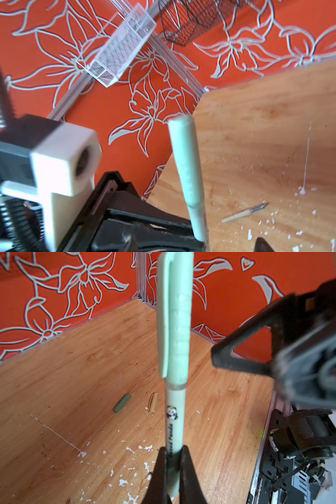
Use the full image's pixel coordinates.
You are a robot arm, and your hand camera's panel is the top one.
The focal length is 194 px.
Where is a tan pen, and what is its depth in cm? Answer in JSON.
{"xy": [242, 212], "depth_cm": 45.0}
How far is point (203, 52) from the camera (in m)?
0.788
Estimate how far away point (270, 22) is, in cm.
56.5
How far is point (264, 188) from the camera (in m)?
0.457
